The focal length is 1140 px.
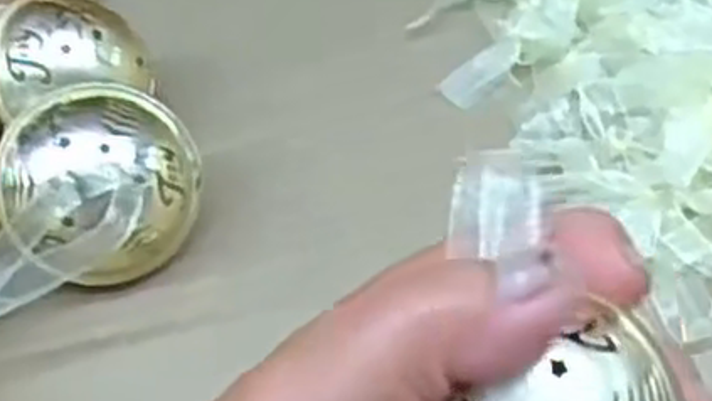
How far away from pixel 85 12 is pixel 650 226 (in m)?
0.204

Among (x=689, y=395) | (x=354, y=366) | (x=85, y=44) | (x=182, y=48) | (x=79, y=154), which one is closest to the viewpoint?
(x=354, y=366)

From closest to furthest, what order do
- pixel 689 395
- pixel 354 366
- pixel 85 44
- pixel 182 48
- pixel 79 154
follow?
1. pixel 354 366
2. pixel 689 395
3. pixel 79 154
4. pixel 85 44
5. pixel 182 48

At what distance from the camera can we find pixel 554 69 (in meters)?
0.400

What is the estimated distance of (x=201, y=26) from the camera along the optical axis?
0.439m

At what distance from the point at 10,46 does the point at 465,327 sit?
0.825 ft

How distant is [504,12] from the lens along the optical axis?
0.419 meters

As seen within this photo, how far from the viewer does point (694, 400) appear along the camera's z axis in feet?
0.713

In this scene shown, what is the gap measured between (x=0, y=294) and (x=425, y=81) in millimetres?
160

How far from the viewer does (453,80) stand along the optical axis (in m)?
0.409

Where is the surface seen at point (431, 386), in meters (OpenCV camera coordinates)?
(0.012, 0.030, 0.187)

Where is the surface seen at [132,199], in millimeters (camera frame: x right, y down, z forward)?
(-63, 0, 334)

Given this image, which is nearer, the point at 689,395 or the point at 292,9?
the point at 689,395

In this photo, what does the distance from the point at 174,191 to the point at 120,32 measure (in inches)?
2.77

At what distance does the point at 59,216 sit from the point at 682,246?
18.6 centimetres

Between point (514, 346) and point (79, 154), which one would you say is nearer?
point (514, 346)

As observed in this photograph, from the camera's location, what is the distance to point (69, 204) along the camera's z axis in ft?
1.141

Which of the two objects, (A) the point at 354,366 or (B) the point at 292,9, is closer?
(A) the point at 354,366

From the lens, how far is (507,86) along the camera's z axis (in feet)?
1.325

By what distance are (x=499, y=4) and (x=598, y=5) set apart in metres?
0.039

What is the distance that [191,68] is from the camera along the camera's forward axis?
1.381ft

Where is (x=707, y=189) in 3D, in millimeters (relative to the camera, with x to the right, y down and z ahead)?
(106, -3, 338)

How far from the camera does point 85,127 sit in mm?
353
